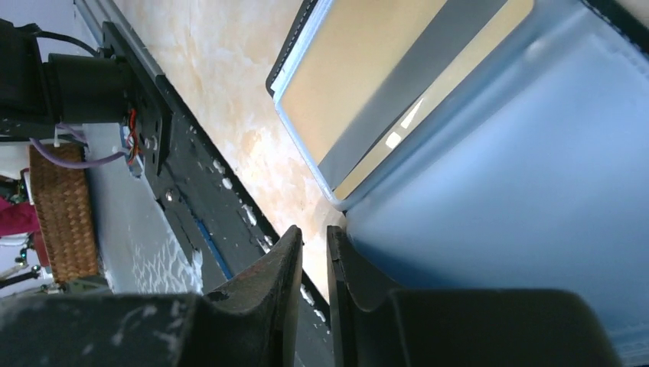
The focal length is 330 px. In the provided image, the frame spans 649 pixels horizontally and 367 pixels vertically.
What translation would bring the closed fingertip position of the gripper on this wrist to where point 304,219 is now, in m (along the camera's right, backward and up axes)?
(-0.007, -0.021, 0.003)

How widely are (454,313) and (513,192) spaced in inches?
2.61

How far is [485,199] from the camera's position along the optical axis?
0.092 meters

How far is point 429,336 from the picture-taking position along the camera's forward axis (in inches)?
1.30

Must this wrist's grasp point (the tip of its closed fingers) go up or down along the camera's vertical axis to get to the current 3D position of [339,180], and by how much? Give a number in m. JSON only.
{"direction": "up", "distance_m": 0.023}

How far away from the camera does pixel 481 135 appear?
90 millimetres

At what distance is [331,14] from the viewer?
11.6 cm

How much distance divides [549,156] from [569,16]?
0.031m

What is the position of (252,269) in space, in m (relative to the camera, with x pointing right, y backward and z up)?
(-0.020, -0.094, -0.024)

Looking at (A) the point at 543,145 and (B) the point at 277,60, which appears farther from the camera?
(B) the point at 277,60

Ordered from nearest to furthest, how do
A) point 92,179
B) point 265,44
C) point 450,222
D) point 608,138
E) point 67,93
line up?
point 608,138 → point 450,222 → point 265,44 → point 67,93 → point 92,179

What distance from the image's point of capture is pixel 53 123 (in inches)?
11.05

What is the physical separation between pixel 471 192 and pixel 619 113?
37 mm

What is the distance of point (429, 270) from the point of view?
110 millimetres

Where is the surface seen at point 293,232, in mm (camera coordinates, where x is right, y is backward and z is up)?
(-13, -133, -19)

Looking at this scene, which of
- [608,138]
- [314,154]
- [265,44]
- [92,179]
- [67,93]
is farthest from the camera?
[92,179]

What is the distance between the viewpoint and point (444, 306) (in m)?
0.033

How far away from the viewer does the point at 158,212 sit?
1.125 feet

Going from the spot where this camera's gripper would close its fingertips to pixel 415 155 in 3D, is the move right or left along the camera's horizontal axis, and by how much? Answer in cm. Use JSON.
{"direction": "right", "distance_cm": 3.3}

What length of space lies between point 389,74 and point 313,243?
94mm

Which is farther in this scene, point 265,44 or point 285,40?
point 265,44

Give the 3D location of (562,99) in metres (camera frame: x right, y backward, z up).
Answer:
(0.055, -0.075, 0.020)

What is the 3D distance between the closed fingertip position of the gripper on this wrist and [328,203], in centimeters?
1.4

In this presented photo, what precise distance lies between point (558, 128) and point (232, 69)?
0.570 feet

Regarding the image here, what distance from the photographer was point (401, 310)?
39 mm

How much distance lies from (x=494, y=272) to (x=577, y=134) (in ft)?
0.139

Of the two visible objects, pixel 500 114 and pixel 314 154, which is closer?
pixel 500 114
